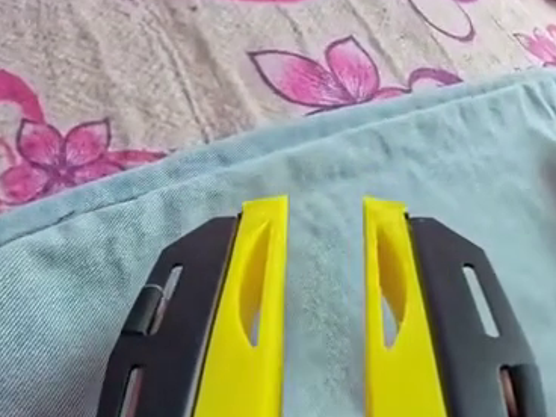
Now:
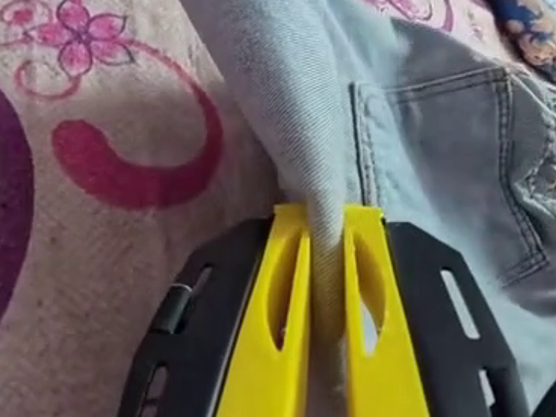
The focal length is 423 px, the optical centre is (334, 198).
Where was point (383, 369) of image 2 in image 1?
moved
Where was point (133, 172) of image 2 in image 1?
hidden
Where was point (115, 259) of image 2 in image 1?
out of view
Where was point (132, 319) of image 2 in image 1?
out of view
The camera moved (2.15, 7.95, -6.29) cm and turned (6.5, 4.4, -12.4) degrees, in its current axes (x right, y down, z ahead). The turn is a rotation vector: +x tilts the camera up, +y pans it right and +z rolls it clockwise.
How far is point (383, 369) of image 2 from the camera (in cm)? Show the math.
In image 1: it moved, so can't triangulate
Depth by eye: about 7.5 cm
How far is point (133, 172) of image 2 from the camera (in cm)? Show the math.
In image 1: hidden, so can't triangulate
Depth by eye: about 21.5 cm
